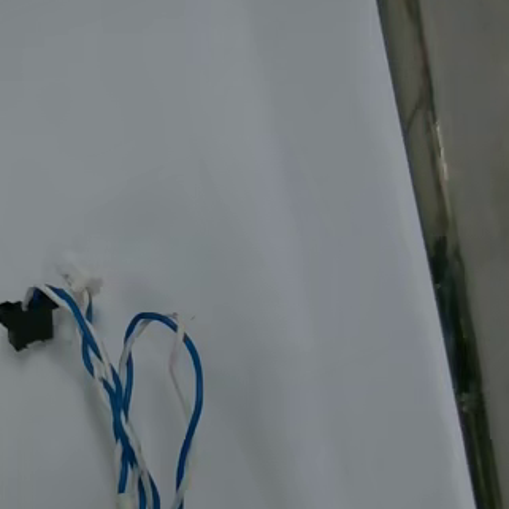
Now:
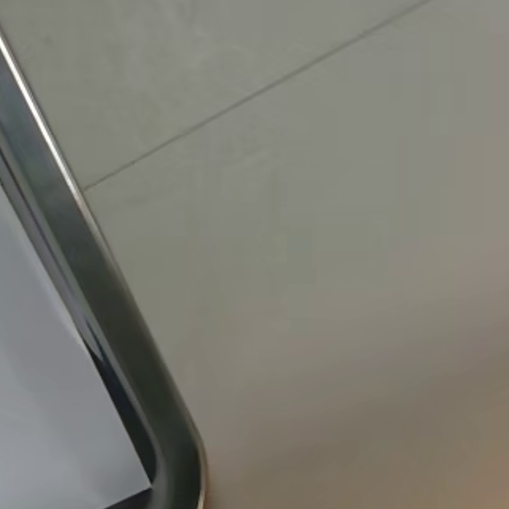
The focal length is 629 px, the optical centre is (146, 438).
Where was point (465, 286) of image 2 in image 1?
out of view
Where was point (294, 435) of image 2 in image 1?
out of view
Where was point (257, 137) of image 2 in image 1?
out of view
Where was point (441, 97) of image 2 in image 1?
out of view
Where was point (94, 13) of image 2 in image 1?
out of view
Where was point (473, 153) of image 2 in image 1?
out of view
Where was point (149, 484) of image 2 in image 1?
out of view
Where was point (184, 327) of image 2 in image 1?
out of view
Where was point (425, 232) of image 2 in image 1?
out of view
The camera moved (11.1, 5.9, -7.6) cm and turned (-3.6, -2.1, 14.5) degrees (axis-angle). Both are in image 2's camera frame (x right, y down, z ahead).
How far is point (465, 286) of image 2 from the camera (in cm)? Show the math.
In image 1: out of view, so can't triangulate
Estimated depth ≈ 19.7 cm
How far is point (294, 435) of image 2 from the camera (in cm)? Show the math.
In image 1: out of view, so can't triangulate
Estimated depth ≈ 21.1 cm
